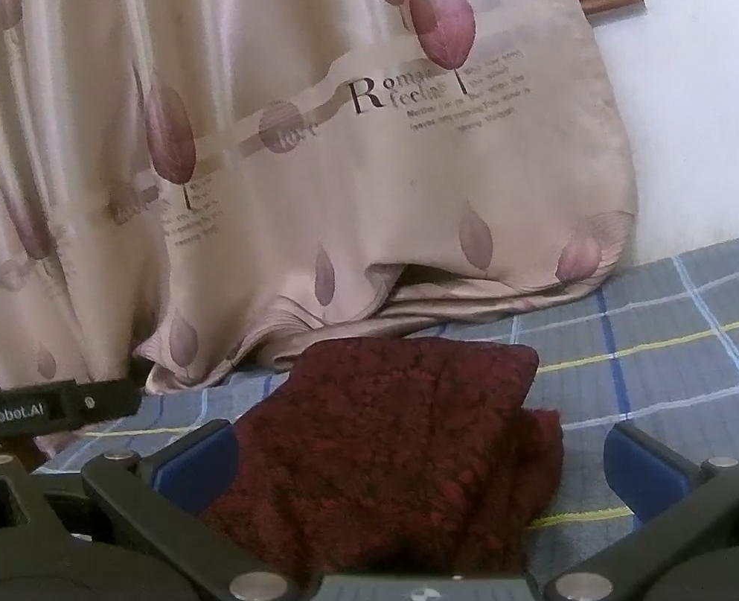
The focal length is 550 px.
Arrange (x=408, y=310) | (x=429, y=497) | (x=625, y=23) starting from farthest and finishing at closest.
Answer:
(x=408, y=310), (x=625, y=23), (x=429, y=497)

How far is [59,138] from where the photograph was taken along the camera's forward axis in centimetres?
78.0

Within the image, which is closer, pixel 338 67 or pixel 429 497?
pixel 429 497

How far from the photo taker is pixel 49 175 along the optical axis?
0.800 metres

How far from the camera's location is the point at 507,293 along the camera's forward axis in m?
0.667

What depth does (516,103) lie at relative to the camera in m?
0.629

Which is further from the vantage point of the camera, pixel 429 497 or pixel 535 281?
pixel 535 281

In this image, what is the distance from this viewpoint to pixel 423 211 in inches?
25.95

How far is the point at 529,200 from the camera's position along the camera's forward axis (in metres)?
0.661

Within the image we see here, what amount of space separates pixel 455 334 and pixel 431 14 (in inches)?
15.58

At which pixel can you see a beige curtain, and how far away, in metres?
(282, 110), 0.751 metres

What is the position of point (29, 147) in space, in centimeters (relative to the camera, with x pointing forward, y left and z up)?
(87.4, 64.9, 28.0)

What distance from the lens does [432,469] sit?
0.246 m

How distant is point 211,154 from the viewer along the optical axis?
757mm

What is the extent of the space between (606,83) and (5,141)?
107.9cm

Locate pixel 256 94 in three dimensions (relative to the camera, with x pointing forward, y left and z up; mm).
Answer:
(757, 169, 297)

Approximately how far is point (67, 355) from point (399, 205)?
88.9 centimetres

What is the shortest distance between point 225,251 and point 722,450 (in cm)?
68.4
